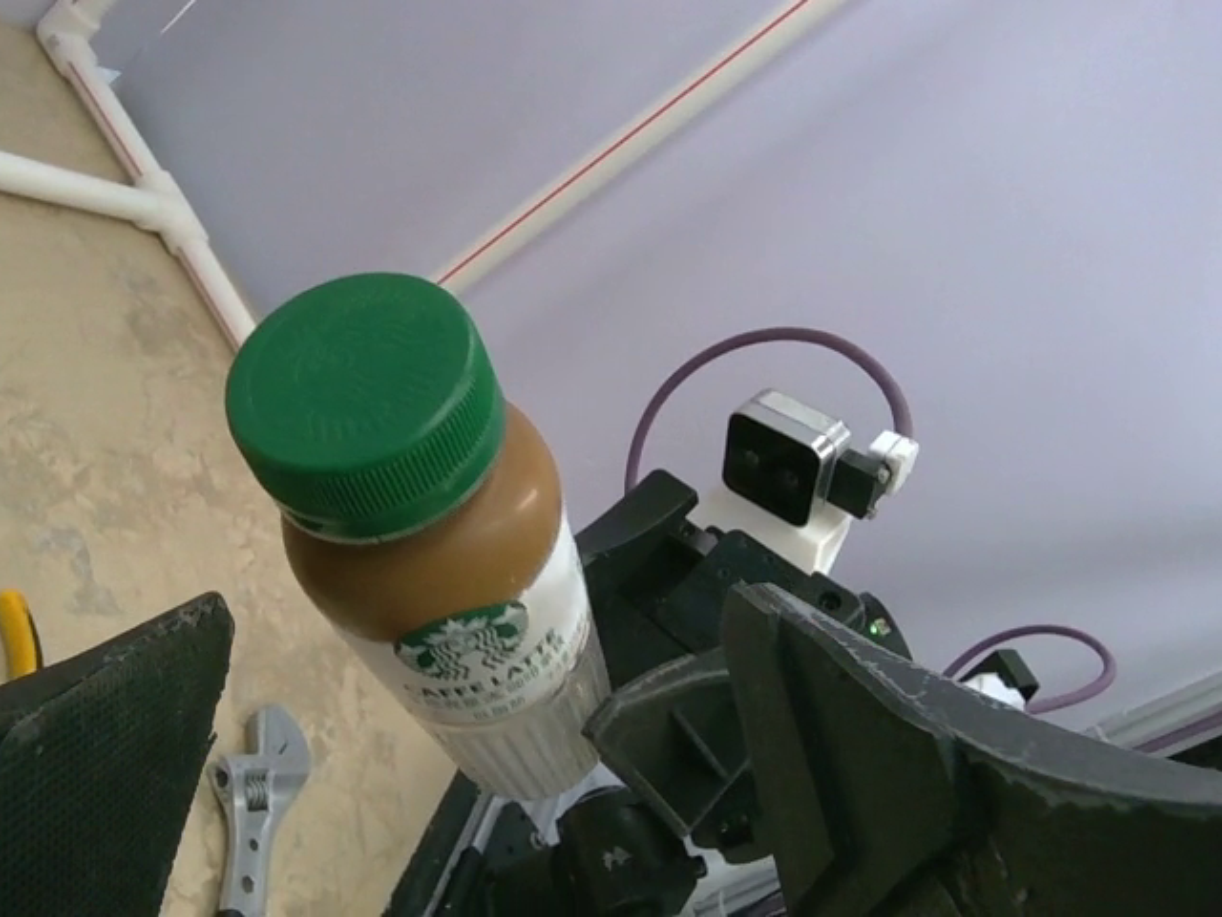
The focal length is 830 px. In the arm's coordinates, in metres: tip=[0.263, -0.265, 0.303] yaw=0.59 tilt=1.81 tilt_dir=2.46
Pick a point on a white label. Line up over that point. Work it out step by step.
White label: pixel (522, 656)
Going straight down, the gripper lands at: (491, 598)
Offset right in the image ~ 0.015 m
Offset up in the image ~ 0.001 m
Image right, in the arm's axes = (cos(yaw), sin(yaw)) = (cos(0.59), sin(0.59)) = (0.831, 0.556)
Image up, in the arm's axes = (-sin(yaw), cos(yaw)) = (-0.556, 0.831)
Move = offset right * image right + offset up * image up = 0.015 * (0.831, 0.556) + 0.001 * (-0.556, 0.831) = (0.012, 0.009) m
Goal = tip + move = (0.263, -0.265) + (0.012, 0.009) = (0.275, -0.256) m
Length of the move = sqrt(0.012**2 + 0.009**2) = 0.015 m
Lined up already (within 0.02 m)? 0.015 < 0.02, so yes
